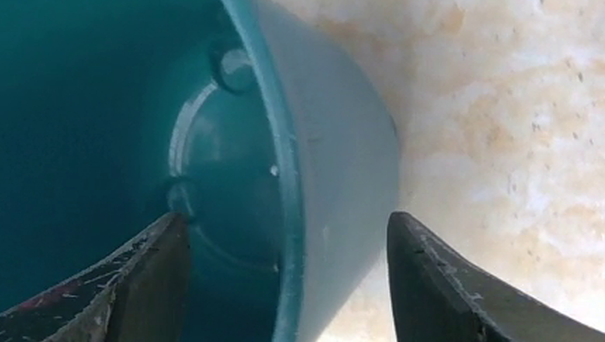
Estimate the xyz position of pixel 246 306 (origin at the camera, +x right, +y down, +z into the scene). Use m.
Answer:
(-0.037, 0.088, 0.404)

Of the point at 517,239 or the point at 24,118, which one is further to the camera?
the point at 517,239

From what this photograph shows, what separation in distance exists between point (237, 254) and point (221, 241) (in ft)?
0.049

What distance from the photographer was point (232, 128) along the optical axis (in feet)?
1.390

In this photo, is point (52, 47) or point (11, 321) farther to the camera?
point (52, 47)

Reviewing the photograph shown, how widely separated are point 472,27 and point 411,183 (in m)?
0.112

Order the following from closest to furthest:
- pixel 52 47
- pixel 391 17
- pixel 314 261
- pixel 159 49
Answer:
pixel 314 261, pixel 52 47, pixel 159 49, pixel 391 17

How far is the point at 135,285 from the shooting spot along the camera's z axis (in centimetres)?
9.8

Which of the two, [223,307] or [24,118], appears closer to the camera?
[24,118]

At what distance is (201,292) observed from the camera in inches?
16.33

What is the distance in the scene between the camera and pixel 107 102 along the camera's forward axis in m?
0.381

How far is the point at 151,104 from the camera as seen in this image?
413 millimetres

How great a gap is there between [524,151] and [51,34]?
0.292m

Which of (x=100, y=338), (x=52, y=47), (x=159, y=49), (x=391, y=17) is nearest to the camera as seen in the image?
(x=100, y=338)

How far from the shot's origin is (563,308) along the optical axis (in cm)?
39.1

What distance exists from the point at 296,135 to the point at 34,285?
24.4 cm

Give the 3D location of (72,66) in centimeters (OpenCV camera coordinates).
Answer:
(-13.0, -5.9, 34.0)

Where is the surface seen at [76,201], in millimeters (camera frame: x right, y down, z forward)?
(-140, 19, 377)

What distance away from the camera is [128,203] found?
1.367 ft

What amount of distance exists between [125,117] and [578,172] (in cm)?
29.4

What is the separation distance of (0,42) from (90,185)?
0.387ft

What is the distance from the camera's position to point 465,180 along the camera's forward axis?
407mm

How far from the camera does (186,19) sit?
36.3 cm
